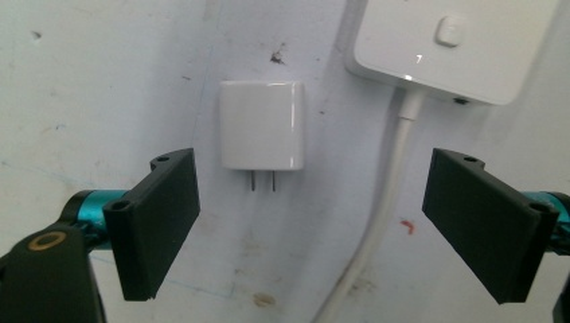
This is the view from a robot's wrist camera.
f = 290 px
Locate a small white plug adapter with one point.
(261, 124)
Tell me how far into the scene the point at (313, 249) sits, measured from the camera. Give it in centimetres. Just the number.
19.9
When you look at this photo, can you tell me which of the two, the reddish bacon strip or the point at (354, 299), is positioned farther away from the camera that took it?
no reddish bacon strip in this image
